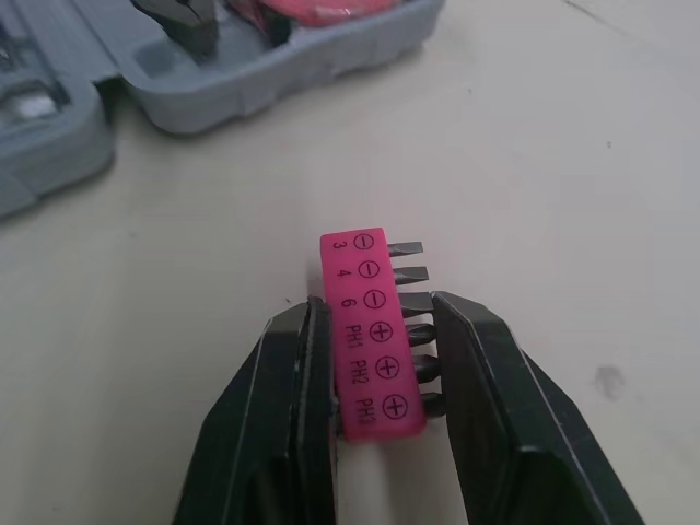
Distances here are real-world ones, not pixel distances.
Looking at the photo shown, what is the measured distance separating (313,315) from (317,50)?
3.57 inches

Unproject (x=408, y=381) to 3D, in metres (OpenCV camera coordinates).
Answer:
(0.011, 0.023, 0.085)

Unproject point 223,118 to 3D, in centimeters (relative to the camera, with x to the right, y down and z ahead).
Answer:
(-3.9, -4.4, 13.2)

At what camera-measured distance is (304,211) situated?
127 mm

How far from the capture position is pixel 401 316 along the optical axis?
91 mm

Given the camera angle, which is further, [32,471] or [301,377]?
[32,471]

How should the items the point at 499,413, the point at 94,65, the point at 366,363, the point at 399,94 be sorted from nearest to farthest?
1. the point at 499,413
2. the point at 366,363
3. the point at 94,65
4. the point at 399,94

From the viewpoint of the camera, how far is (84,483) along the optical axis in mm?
86

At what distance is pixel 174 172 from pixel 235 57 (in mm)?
45

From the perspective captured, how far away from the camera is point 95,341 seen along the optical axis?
103 mm

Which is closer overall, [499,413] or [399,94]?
[499,413]

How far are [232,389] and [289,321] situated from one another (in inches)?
0.72

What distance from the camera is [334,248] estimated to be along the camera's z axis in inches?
3.96

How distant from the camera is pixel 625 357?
106 mm

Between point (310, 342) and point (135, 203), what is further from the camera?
point (135, 203)

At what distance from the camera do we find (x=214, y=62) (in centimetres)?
14.2

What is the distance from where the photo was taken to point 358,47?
5.61 inches

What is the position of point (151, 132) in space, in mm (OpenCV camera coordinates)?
(-65, -42, 141)

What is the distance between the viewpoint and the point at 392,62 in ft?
0.528

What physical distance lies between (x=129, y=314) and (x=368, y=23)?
113mm

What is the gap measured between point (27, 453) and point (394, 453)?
0.076 meters

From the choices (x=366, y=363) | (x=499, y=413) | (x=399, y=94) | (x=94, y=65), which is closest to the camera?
(x=499, y=413)

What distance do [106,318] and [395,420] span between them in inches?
2.93
